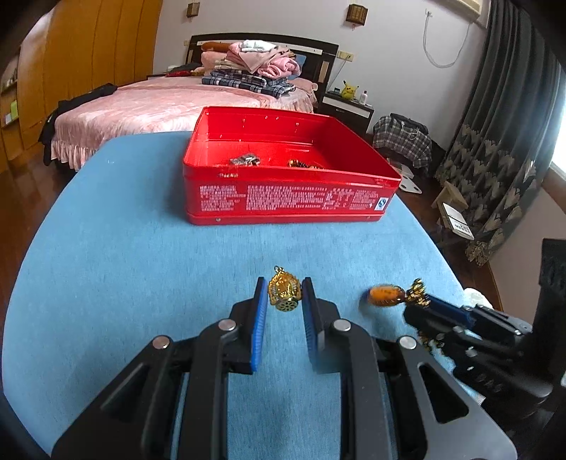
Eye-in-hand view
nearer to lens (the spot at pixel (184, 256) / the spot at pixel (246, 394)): the spot at pixel (246, 394)
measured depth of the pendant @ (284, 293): 4.7 inches
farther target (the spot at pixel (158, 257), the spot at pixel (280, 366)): the spot at pixel (158, 257)
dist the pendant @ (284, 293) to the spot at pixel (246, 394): 3.0 inches
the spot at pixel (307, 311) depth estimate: 3.7 inches
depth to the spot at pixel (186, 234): 7.7 inches
